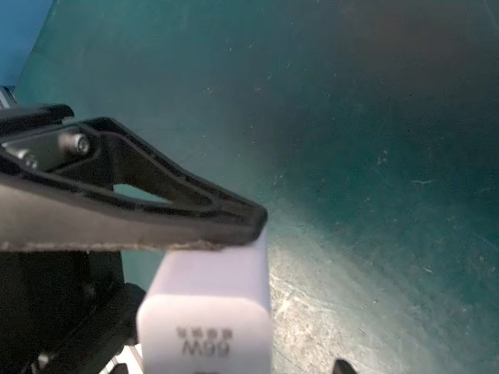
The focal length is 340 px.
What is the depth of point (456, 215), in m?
0.210
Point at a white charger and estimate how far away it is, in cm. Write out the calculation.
Position in the image: (204, 314)
Edge pixels: (143, 361), (270, 353)
Apparent size = √((270 - 143)² + (361 - 353)²) = 127 px
Physical size ≈ 2.8 cm
Distance from the camera = focal length × physical size / apparent size = 340 × 2.8 / 127 = 7.5 cm
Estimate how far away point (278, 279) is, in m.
0.271
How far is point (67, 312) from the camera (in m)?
0.127
